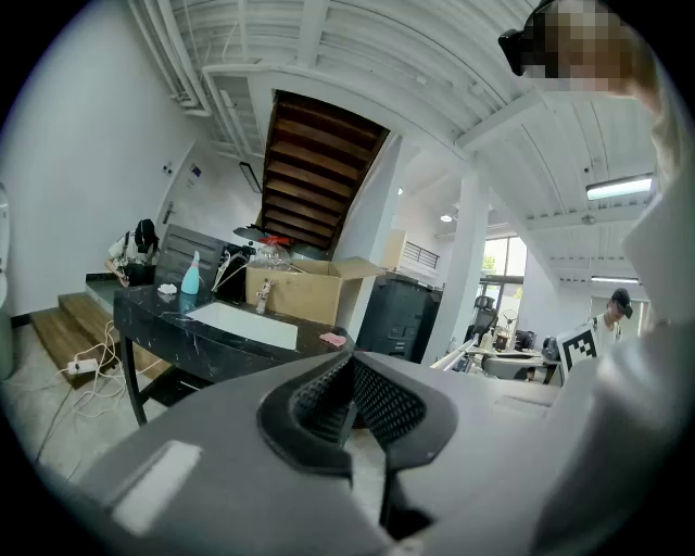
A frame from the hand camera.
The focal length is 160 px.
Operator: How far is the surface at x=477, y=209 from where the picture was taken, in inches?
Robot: ~49.6 inches
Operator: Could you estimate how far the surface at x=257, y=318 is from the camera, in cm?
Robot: ~67.3 centimeters
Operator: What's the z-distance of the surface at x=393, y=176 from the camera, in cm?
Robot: ~124.3 centimeters
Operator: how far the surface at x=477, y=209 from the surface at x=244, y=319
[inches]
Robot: ~77.0 inches
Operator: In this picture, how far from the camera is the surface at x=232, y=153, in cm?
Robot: ~196.6 centimeters
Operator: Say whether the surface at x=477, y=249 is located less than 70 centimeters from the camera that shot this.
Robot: no
